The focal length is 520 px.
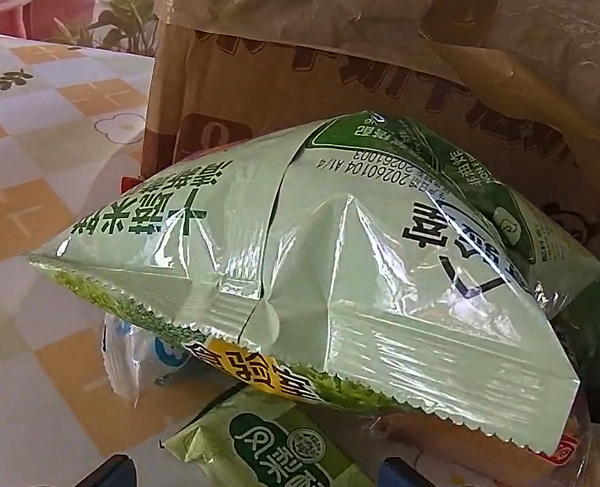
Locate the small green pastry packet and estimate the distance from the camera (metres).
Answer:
[286,485], 0.150 metres

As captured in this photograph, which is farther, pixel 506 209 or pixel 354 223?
pixel 506 209

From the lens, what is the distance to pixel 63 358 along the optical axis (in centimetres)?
17.9

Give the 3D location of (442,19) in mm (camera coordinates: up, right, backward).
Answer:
(99, 62, -205)

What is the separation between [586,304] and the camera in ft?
0.685

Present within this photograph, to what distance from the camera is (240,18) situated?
0.687ft

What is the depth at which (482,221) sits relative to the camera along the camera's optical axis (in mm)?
110

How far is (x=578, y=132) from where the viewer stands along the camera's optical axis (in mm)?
189

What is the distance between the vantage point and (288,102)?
0.236 metres

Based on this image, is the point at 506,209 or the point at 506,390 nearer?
the point at 506,390

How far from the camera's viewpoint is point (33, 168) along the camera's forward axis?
0.861ft

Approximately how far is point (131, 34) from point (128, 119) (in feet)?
2.137

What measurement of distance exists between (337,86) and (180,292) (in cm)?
14.8

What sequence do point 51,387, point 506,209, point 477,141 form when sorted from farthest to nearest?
point 477,141 > point 51,387 > point 506,209

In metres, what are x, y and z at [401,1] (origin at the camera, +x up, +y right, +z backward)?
(0.104, 0.044, -0.202)

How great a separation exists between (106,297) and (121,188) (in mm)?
144

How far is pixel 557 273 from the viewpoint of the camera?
147 millimetres

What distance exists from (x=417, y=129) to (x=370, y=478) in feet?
0.407
